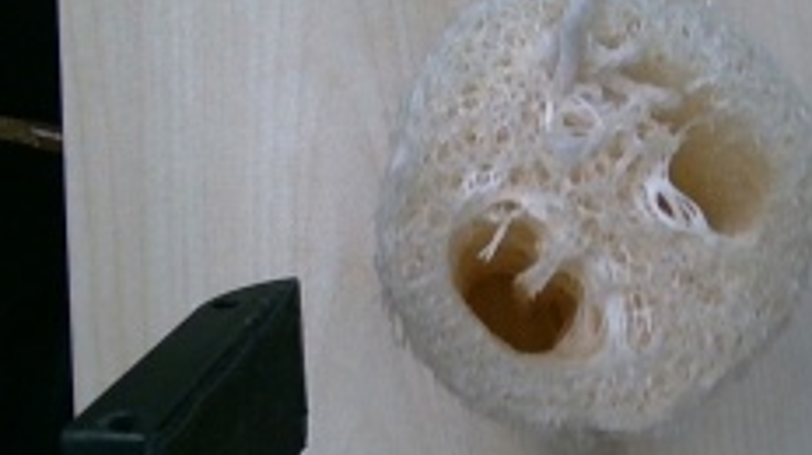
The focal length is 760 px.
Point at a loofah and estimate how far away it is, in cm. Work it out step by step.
Pixel: (600, 208)
Edge pixels: (504, 413), (689, 5)
Apparent span = sqrt((689 - 504)**2 + (413 - 5)**2) = 448 px
Physical span ~ 5.8 cm
Distance = focal length * physical span / apparent span = 760 * 5.8 / 448 = 9.8 cm
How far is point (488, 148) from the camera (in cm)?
9.9
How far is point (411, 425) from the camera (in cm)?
17.7
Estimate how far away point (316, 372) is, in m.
0.180
